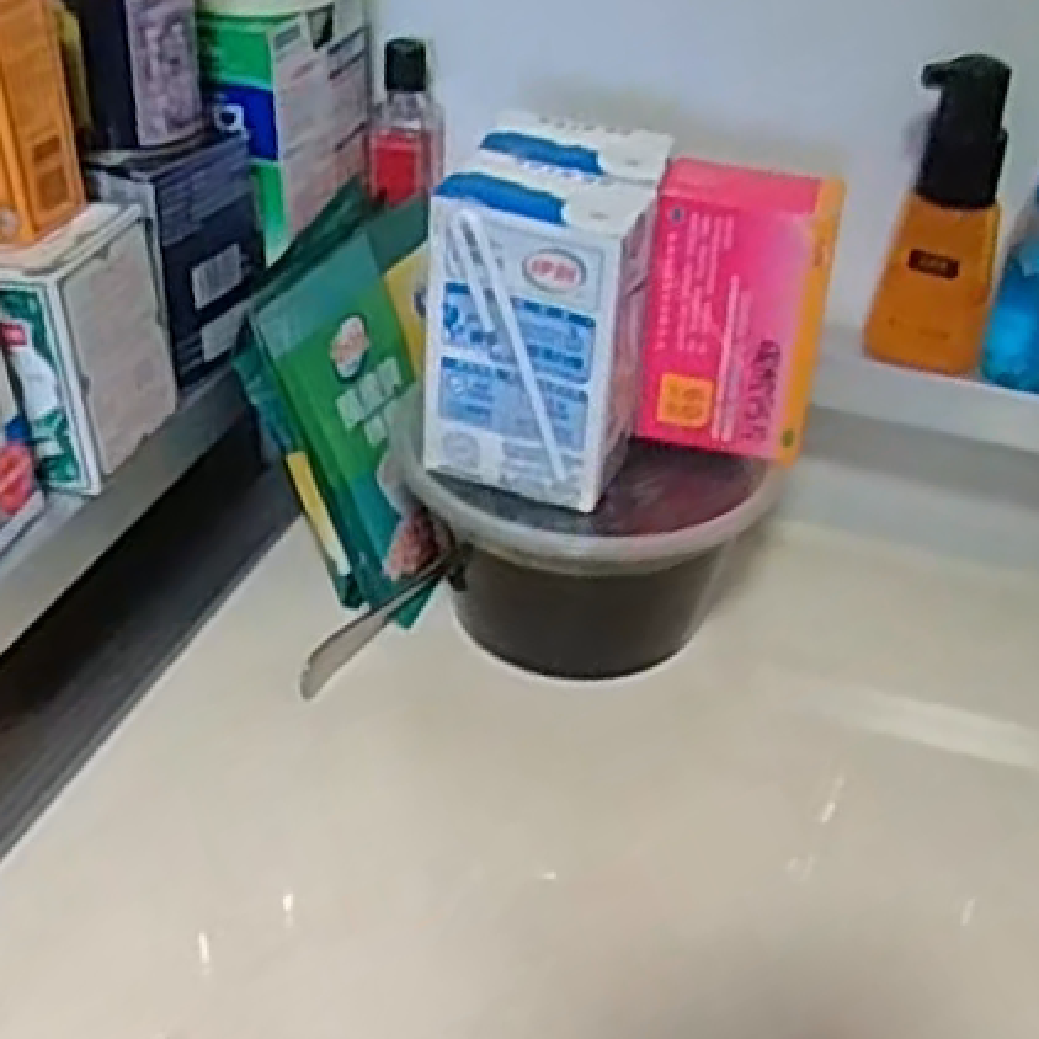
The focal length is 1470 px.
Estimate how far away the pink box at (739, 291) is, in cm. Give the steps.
Edge pixels: (753, 167), (707, 452)
Actual span ~ 10.2 cm
Span in the image = sqrt((753 - 707)**2 + (452 - 167)**2) = 289 px
Depth = focal length * actual span / span in the image = 1470 * 10.2 / 289 = 51.9 cm
